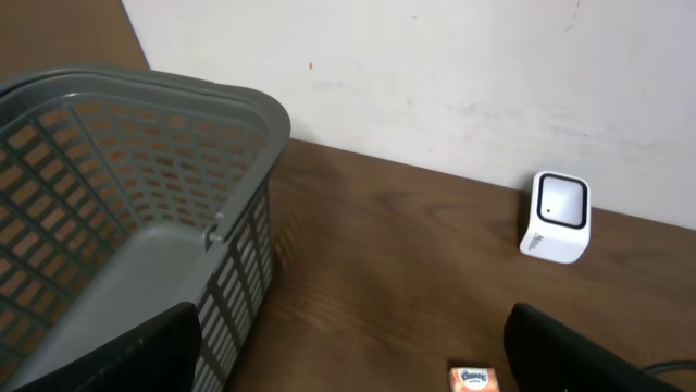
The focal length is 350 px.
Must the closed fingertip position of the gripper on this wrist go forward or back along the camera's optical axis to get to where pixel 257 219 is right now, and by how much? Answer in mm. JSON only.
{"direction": "forward", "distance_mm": 236}

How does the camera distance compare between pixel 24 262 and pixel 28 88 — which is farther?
pixel 24 262

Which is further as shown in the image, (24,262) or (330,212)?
(330,212)

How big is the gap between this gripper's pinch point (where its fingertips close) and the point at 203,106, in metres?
0.328

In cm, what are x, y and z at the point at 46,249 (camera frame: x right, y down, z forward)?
(-35.8, 6.3, 41.1)

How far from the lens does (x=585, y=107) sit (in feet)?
1.653

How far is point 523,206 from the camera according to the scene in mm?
626

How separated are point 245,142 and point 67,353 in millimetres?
354

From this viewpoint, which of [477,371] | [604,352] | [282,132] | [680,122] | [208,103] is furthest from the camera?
[680,122]

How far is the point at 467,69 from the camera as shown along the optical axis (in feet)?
1.694

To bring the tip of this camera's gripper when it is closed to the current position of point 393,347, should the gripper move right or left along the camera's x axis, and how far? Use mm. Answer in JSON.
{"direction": "right", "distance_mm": 57}

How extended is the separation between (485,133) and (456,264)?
22.2 centimetres

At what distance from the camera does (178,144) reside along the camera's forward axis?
418 mm

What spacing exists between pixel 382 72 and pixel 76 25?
50.2 cm

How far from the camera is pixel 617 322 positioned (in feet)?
1.622

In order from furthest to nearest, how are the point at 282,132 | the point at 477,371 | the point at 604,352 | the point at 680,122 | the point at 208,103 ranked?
the point at 680,122 → the point at 477,371 → the point at 208,103 → the point at 282,132 → the point at 604,352

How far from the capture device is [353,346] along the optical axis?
46.3 cm

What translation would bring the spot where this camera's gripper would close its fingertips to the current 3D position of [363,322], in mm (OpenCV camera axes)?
(20, 139, 388)

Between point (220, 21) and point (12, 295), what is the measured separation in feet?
1.547

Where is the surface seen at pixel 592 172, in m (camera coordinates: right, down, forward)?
(0.401, -0.040, 0.580)

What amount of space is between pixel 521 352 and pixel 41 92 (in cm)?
46.7

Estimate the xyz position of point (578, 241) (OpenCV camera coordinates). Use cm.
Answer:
(33.1, 6.5, 50.9)

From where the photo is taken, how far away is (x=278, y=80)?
2.089 ft

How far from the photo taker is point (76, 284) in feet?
1.530

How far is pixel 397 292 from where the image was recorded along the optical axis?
20.29 inches

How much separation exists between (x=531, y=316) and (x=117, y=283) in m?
0.569

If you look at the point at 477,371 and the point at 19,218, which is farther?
the point at 477,371
